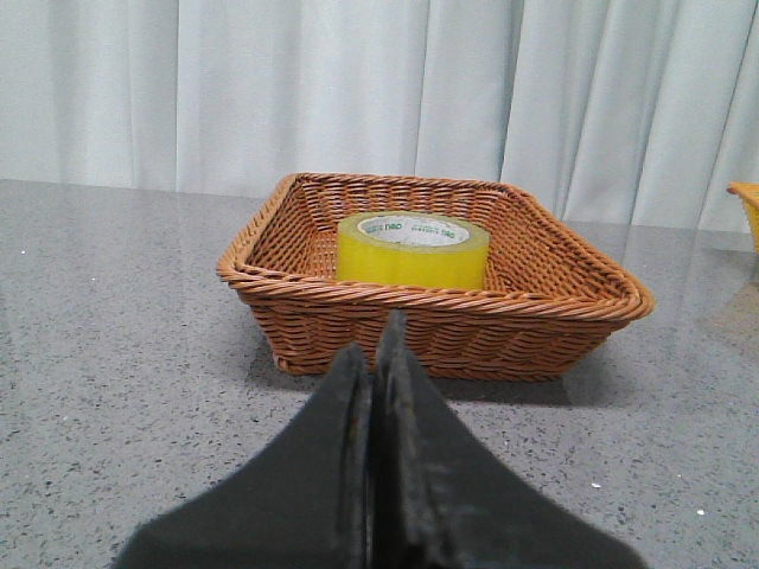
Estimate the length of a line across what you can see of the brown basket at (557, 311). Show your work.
Actual size: about 24.0 cm
Edges: (217, 270), (640, 283)
Size in pixels = sqrt((640 - 217)^2 + (283 - 270)^2) = 423 px
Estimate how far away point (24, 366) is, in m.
0.330
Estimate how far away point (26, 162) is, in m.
0.774
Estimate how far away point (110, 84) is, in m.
0.739
